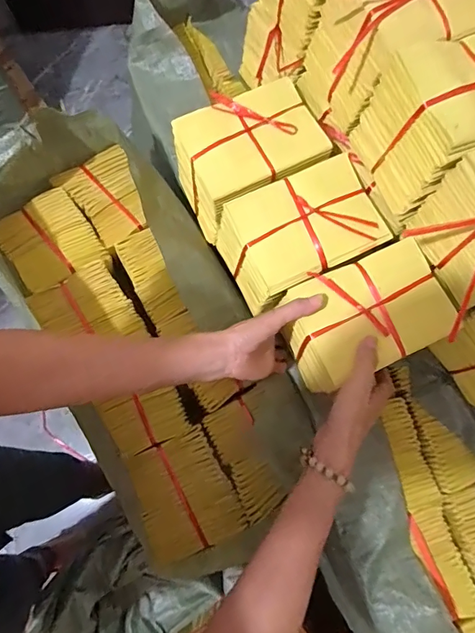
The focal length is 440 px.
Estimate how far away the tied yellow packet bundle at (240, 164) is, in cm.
58.5
